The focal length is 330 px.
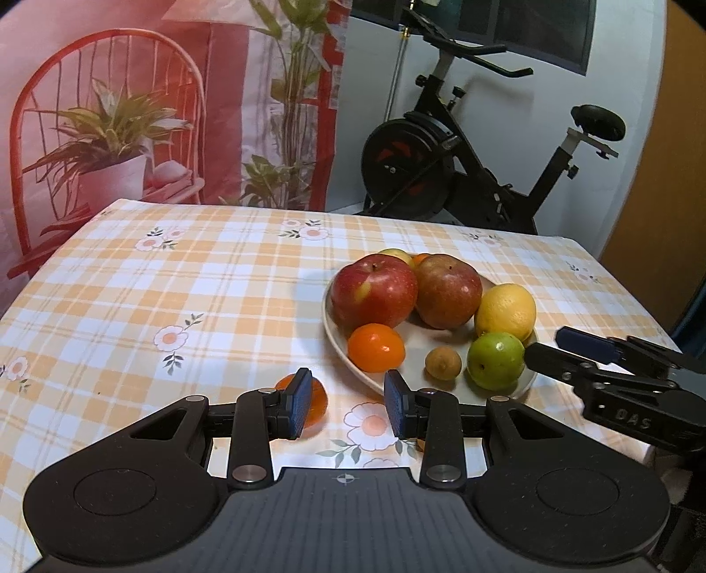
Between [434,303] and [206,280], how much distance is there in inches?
8.72

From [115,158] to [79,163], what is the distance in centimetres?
7.2

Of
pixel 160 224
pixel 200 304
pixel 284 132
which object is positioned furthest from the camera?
pixel 284 132

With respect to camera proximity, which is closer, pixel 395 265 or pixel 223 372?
pixel 223 372

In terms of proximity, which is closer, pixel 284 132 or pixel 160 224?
pixel 160 224

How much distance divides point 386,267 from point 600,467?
217 mm

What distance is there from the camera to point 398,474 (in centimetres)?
6.1

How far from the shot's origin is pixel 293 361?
25.2 centimetres

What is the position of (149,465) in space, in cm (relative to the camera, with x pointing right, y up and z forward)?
(-4.3, -3.6, 5.6)

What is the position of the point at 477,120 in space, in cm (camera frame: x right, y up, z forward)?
(60.8, 81.9, 127.2)

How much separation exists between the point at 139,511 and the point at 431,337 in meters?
0.27

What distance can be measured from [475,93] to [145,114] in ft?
4.50

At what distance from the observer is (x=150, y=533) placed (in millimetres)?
38

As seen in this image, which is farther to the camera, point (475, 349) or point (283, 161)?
point (283, 161)

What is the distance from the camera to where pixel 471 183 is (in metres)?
1.18

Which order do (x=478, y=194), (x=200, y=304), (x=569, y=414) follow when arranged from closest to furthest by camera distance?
(x=569, y=414) → (x=200, y=304) → (x=478, y=194)

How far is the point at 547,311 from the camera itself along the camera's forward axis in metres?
0.34

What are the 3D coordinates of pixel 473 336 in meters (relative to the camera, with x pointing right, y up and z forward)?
(0.118, -0.036, 0.288)

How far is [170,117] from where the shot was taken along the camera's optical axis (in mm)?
500

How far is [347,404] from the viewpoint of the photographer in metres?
0.23

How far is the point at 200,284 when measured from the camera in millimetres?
310

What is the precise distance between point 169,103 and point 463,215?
45.40 inches

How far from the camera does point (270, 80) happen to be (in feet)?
2.17
